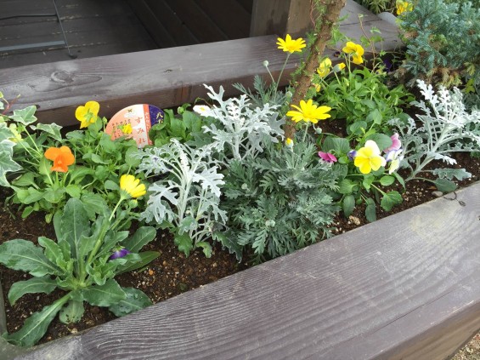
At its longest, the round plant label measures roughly eleven centimetres.
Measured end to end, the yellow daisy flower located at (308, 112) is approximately seven centimetres.
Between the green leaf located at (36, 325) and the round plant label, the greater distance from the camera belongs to the round plant label.
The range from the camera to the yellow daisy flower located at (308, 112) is one hundred nine centimetres.
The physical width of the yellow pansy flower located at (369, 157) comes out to five centimetres.
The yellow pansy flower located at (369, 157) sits one hundred sixteen centimetres from the camera.
